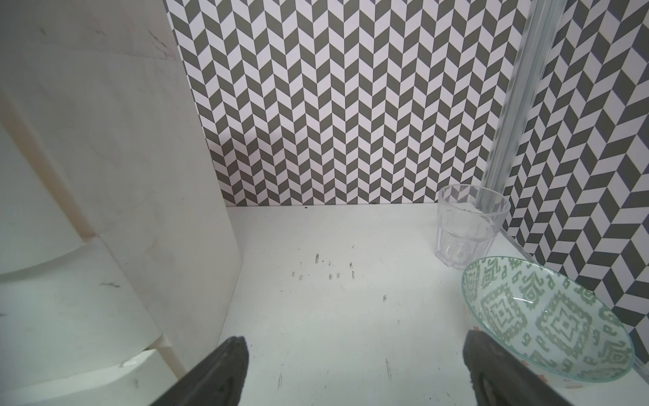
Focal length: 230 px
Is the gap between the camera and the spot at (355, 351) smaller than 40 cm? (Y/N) Y
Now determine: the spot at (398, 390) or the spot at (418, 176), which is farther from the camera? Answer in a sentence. Comparing the spot at (418, 176) and the spot at (398, 390), the more distant object is the spot at (418, 176).
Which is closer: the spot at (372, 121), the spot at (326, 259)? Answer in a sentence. Between the spot at (372, 121) and the spot at (326, 259), the lens is nearest to the spot at (326, 259).
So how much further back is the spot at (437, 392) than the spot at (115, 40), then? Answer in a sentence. With the spot at (115, 40) set to zero depth, the spot at (437, 392) sits at 6.1 cm.
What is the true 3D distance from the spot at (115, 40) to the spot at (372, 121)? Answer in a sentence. The distance separating the spot at (115, 40) and the spot at (372, 121) is roughly 36.3 cm.
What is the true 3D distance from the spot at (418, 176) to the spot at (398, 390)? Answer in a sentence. The vector from the spot at (418, 176) to the spot at (398, 390) has a length of 36.9 cm.
